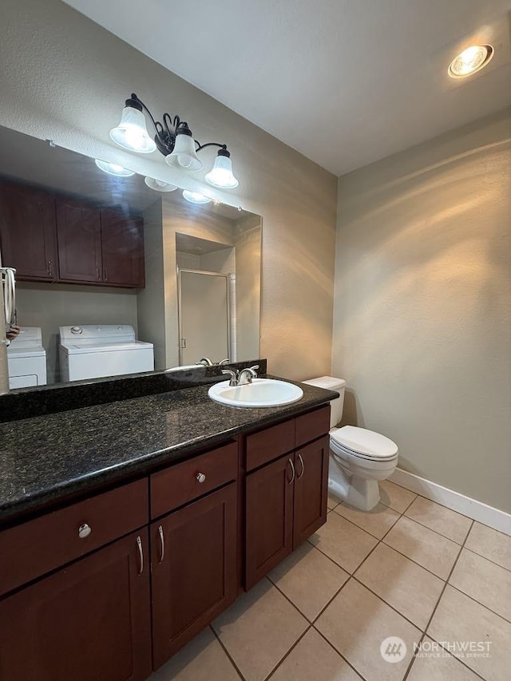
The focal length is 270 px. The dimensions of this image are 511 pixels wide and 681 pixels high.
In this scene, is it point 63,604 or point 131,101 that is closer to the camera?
point 63,604

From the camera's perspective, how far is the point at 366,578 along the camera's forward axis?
133cm

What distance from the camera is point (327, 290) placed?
7.64 ft

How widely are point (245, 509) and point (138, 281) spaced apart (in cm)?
114

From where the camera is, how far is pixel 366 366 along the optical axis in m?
2.22

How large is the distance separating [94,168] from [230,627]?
78.9 inches

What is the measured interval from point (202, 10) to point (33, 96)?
754 millimetres

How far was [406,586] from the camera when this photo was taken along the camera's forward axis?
129cm

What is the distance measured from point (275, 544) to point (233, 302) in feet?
4.27

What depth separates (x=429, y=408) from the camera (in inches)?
75.0

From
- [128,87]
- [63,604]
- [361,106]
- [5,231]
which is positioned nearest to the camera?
[63,604]

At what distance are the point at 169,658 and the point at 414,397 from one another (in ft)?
6.25

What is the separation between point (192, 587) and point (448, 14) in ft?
7.86

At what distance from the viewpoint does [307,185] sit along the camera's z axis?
2.07 m

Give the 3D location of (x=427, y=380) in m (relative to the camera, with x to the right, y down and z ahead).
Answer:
(1.21, 0.28, 1.90)

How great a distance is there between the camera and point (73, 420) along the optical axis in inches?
40.7

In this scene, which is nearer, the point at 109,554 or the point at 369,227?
the point at 109,554

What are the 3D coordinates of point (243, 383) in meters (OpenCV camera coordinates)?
(-0.07, 0.24, 1.50)

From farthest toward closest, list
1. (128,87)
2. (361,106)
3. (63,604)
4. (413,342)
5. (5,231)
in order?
(413,342), (361,106), (128,87), (5,231), (63,604)

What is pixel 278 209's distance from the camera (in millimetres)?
1885

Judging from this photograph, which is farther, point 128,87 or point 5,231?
point 128,87

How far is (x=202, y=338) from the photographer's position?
1599 millimetres

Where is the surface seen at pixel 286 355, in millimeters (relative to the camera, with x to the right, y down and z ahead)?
(232, 114, 2047)
